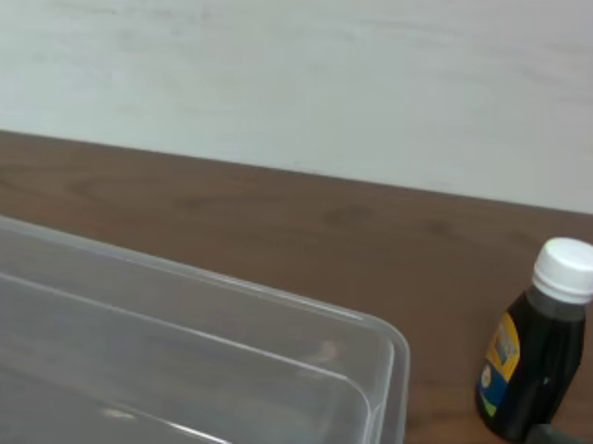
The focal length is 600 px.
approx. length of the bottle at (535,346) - 4.4 inches
